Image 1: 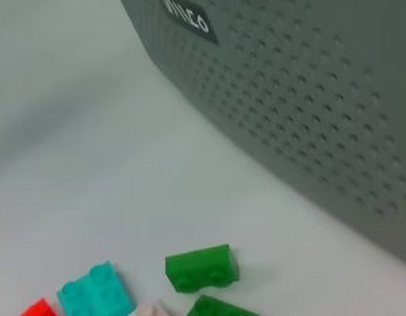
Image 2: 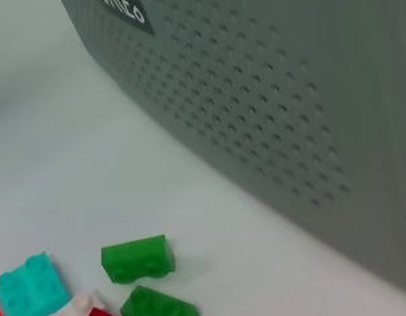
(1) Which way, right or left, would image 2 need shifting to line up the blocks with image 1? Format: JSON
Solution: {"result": "right"}
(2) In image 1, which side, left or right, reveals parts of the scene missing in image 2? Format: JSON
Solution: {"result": "left"}
